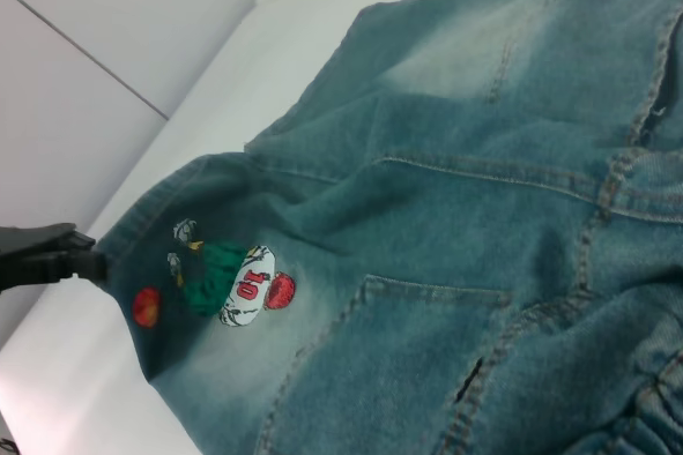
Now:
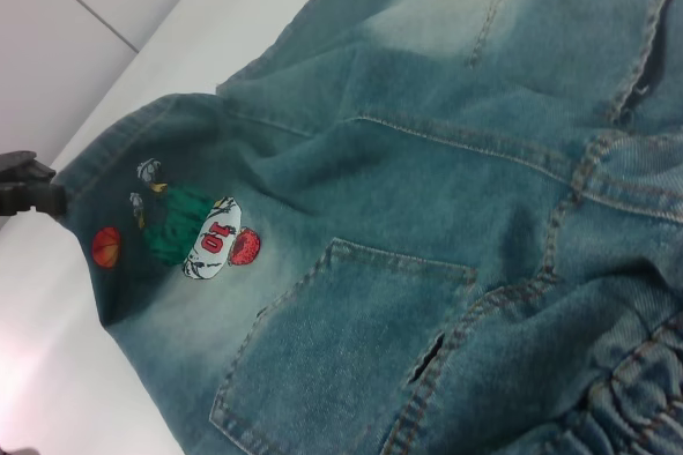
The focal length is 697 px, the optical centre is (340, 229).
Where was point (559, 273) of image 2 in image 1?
[594, 288]
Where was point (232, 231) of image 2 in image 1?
[267, 277]
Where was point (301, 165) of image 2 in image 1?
[331, 209]
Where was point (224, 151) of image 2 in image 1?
[255, 204]
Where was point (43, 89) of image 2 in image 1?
[77, 161]
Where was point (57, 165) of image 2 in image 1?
[94, 234]
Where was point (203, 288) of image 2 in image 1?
[241, 334]
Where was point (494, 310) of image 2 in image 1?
[531, 325]
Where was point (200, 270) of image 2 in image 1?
[237, 317]
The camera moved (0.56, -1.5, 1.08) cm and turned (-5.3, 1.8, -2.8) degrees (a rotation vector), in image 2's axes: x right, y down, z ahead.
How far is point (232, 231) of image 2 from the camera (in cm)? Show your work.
In image 1: (267, 277)
Lens distortion: small
With the camera's turn undone = (267, 277) rotated by (5.3, -1.8, 2.8) degrees = (244, 208)
Disparity in y = 208 - 231 = -23 px
Pixels from centre = 208 - 229 = -21 px
Depth = (focal length * move down - pixels from centre * move ahead) / disparity = (697 * (-1.5) - (-21) * 1.08) / (-23) = (-1045.5 - (-22.68)) / (-23) = -1022.82 / (-23) = 44.5 cm
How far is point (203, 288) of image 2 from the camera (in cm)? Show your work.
In image 1: (241, 334)
Lens distortion: small
With the camera's turn undone = (241, 334) rotated by (5.3, -1.8, 2.8) degrees = (216, 264)
Disparity in y = 264 - 288 = -24 px
Pixels from centre = 264 - 229 = 35 px
Depth = (focal length * move down - pixels from centre * move ahead) / disparity = (697 * (-1.5) - 35 * 1.08) / (-24) = (-1045.5 - 37.8) / (-24) = -1083.3 / (-24) = 45.1 cm
